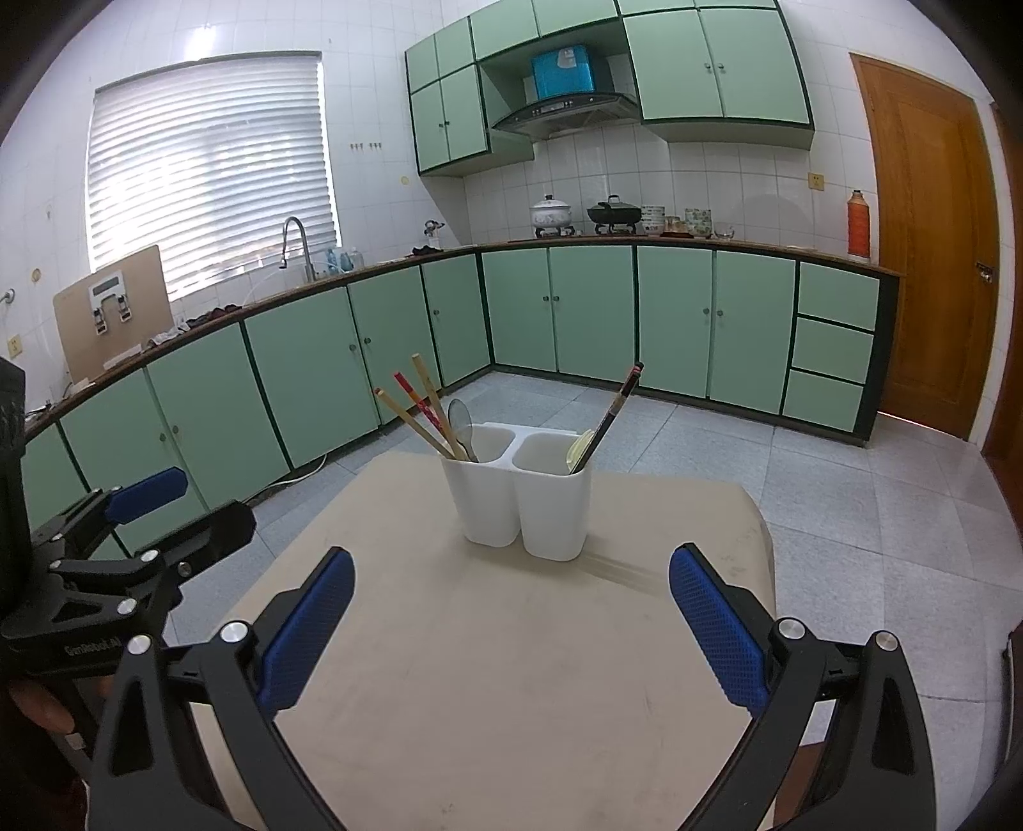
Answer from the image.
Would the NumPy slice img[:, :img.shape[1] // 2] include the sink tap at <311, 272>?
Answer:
Yes
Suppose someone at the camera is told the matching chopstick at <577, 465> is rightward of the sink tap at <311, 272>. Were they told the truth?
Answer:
Yes
